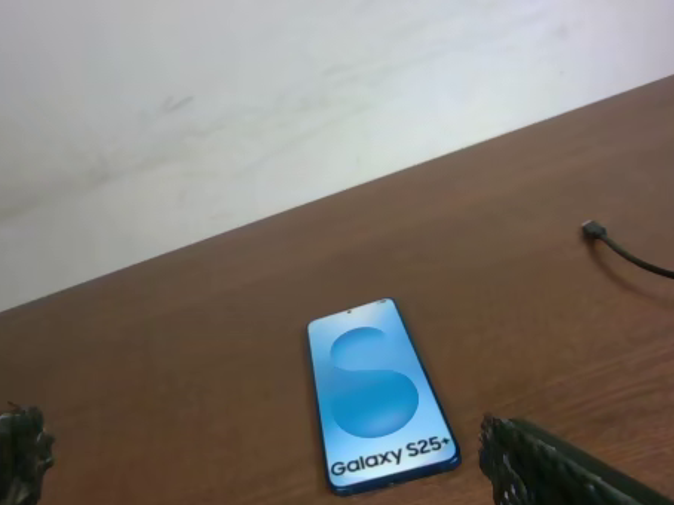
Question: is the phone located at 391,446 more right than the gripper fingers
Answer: yes

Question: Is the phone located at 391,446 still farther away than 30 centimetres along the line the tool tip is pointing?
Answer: no

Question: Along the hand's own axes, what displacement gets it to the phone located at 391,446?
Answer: 6.8 centimetres to the right / 14.5 centimetres down / 13.6 centimetres forward

